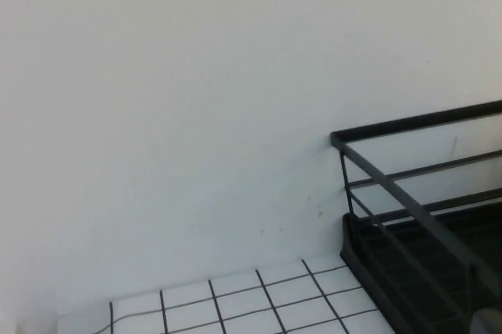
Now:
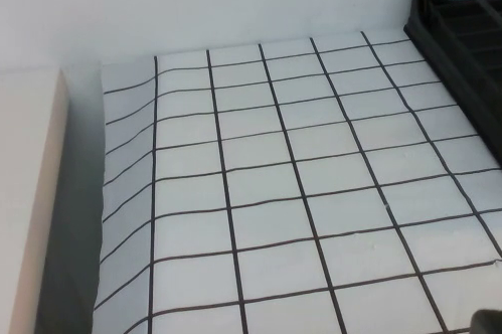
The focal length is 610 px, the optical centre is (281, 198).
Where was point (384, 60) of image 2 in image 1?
[325, 289]
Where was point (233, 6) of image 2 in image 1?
[183, 251]
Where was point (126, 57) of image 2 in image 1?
[82, 307]
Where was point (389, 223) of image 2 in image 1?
out of view
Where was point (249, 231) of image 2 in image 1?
out of view
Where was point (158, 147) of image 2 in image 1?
out of view
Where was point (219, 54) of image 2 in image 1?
[172, 294]
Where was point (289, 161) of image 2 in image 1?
out of view
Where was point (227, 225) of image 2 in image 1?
out of view
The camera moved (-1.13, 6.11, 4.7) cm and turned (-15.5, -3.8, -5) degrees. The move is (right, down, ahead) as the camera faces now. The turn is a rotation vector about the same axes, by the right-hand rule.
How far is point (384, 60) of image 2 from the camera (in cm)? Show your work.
Same point in image 1: (325, 289)
Lens distortion: small
Corrected for the turn = (325, 289) rotated by (15.5, 3.8, 5) degrees = (365, 128)
Disparity in y = 128 − 60 = 68 px
Pixels from centre = 128 − 198 = -70 px
Depth = (focal length × move down − pixels from centre × move ahead) ÷ disparity = (610 × 6.11 − (-70) × 4.7) ÷ 68 = (3727.1 − (-329)) ÷ 68 = 4056.1 ÷ 68 = 59.6 cm
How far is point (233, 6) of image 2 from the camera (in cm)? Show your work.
Same point in image 1: (183, 251)
Lens distortion: small
Corrected for the turn = (183, 251) rotated by (15.5, 3.8, 5) degrees = (226, 78)
Disparity in y = 78 − 6 = 72 px
Pixels from centre = 78 − 198 = -120 px
Depth = (focal length × move down − pixels from centre × move ahead) ÷ disparity = (610 × 6.11 − (-120) × 4.7) ÷ 72 = (3727.1 − (-564)) ÷ 72 = 4291.1 ÷ 72 = 59.6 cm
